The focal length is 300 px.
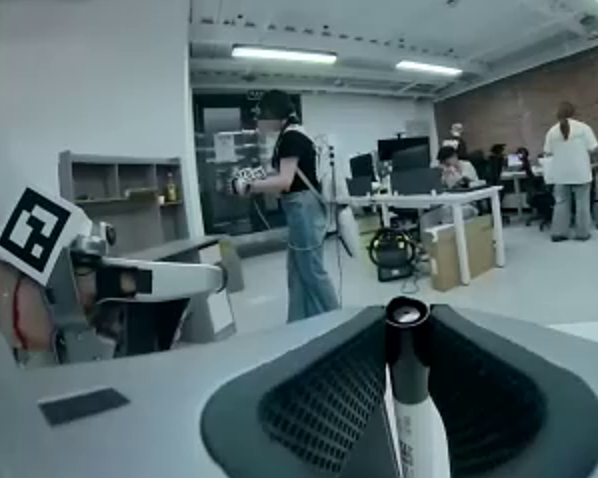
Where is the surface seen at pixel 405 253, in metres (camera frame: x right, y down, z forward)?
(0.958, 0.157, 2.730)

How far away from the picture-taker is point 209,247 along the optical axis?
2.320 meters

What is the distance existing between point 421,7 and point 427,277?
293.5cm

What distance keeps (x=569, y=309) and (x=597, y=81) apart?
11.563 ft

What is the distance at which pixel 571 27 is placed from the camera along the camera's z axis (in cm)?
210.1

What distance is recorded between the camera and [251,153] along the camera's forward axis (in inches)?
189.08

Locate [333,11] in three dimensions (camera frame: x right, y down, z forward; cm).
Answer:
(21.3, -243.0, 270.6)

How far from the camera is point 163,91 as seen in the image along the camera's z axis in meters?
2.349

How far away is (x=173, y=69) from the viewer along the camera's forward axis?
2.338m

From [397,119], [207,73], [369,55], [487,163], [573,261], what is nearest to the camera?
[573,261]

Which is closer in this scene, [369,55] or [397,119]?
[369,55]

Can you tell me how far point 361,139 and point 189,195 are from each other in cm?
301.3

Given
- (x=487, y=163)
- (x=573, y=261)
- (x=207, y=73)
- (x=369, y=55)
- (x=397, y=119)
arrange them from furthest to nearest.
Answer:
(x=397, y=119)
(x=207, y=73)
(x=369, y=55)
(x=487, y=163)
(x=573, y=261)

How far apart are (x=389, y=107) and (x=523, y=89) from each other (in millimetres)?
2307

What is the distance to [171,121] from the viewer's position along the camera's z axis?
2.410 metres

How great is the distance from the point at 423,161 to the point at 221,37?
262.8cm

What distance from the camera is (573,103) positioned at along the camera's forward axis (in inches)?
108.49

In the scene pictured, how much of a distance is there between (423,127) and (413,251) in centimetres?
298.8

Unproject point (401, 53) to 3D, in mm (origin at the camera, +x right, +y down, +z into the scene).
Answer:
(1325, -2627, 3580)

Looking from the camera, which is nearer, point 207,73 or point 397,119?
point 207,73

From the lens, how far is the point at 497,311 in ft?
5.762

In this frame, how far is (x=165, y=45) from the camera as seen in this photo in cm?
227.3

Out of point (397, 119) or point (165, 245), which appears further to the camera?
point (397, 119)
